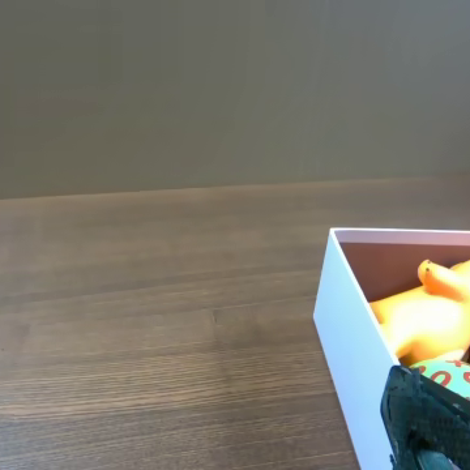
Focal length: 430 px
Query: left/right distance from the fingertips to the rounded green toy
Tell me briefly.
Result: It comes to 158 mm to the right.
Query: Please report the distance between the lens and the box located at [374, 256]. Tell me briefly.
Result: It's about 339 mm away.
Query: Approach-axis distance from fingertips to the rounded green toy, please. Tell me briefly.
Result: It's 112 mm.
Query: Is the gripper to the left of the box in the image?
Result: yep
